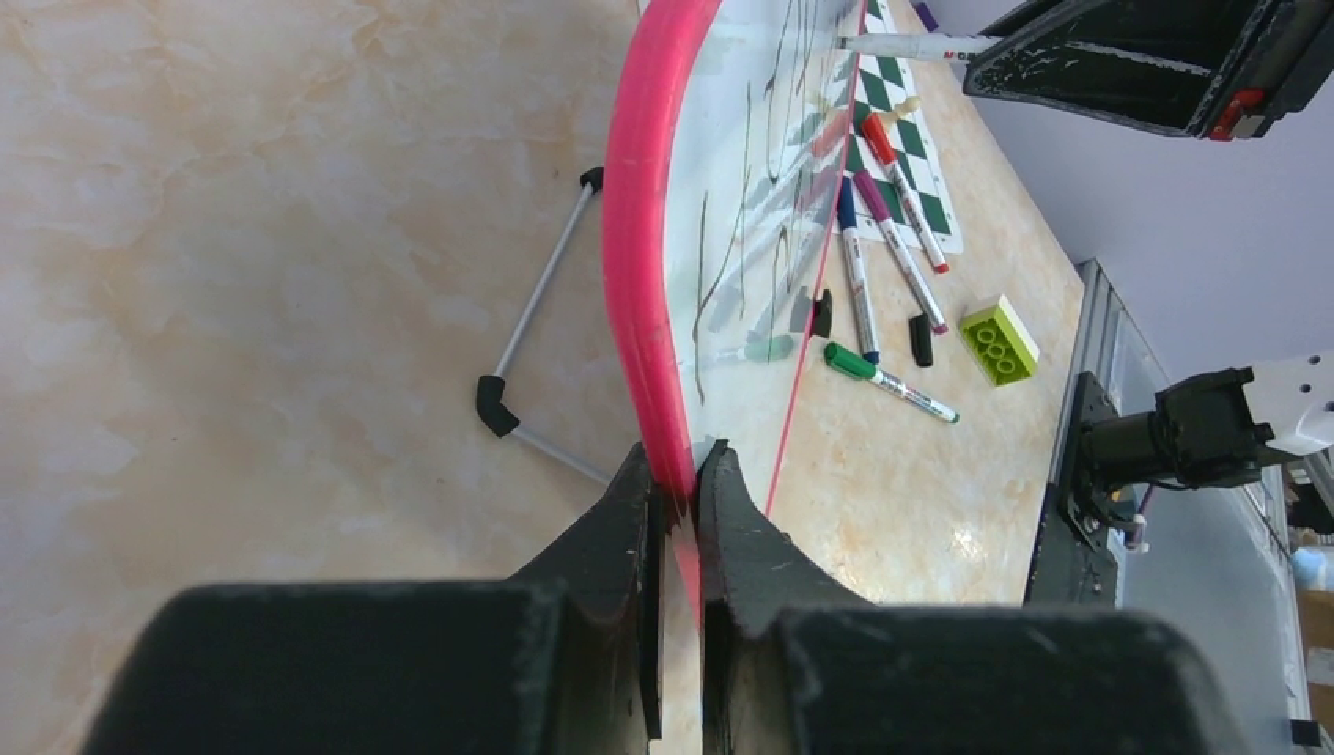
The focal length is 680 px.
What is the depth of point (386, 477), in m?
0.249
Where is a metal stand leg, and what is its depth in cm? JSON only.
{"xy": [497, 417], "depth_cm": 27.8}
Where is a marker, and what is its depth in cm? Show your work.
Position in the image: (864, 180)
Edge pixels: (858, 172), (944, 333)
Apparent size = √((944 - 858)² + (333 - 172)²) = 183 px
Real size ≈ 14.1 cm
Distance = focal length · real size / apparent size = 680 · 14.1 / 183 = 52.4 cm
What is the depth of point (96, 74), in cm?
22.9
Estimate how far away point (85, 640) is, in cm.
18.7
